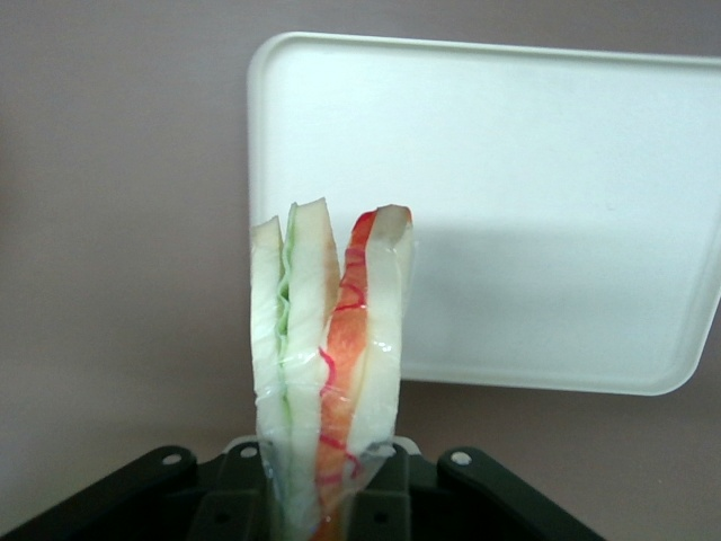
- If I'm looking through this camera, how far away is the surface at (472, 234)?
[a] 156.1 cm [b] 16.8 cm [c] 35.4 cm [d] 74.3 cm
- [c]
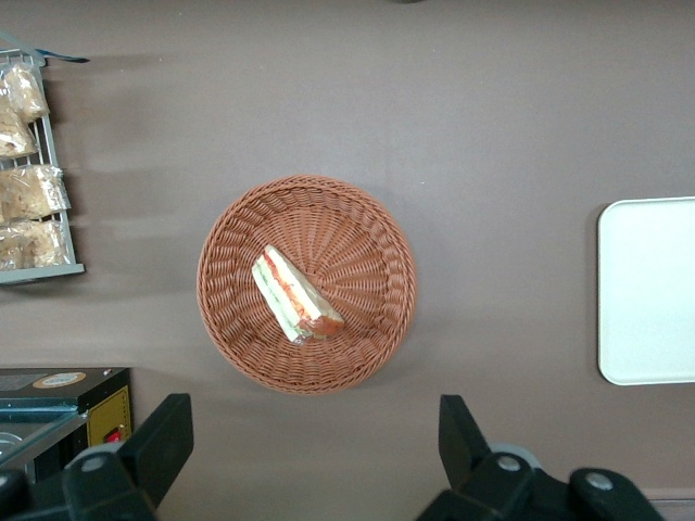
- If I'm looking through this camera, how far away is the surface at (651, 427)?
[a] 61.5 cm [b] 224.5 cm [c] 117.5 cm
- [a]
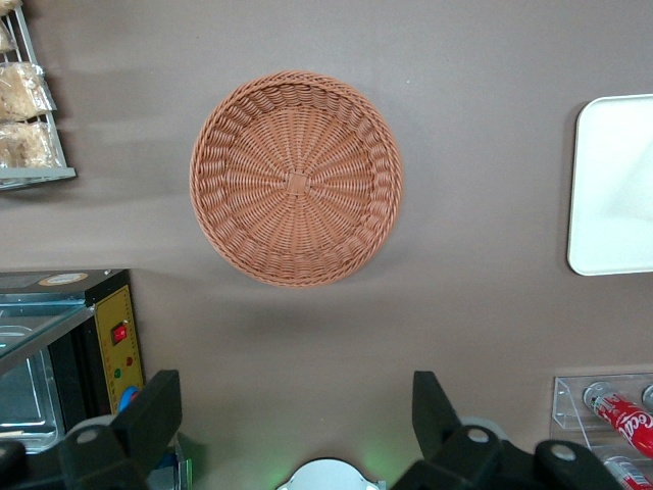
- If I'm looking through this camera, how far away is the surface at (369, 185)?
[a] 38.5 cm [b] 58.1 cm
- [b]
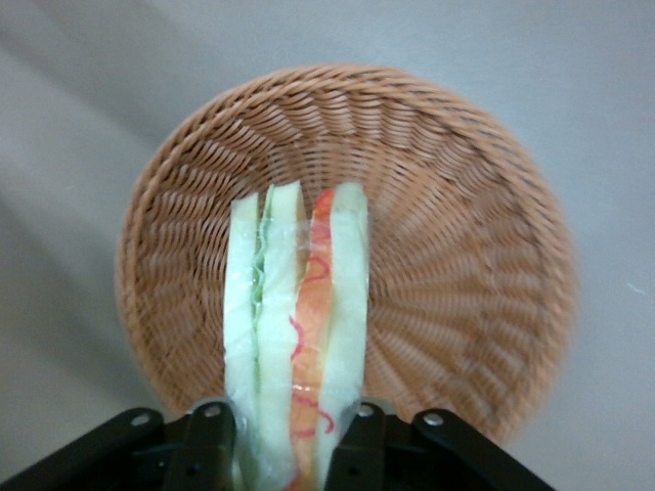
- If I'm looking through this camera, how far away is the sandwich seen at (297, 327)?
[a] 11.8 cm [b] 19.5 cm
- [a]
